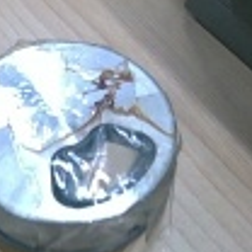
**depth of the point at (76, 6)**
34.4cm.

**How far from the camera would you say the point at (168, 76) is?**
31.8cm.

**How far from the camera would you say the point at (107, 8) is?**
34.6cm.

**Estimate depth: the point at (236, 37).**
32.6cm.

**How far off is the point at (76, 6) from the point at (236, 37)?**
10.0cm.

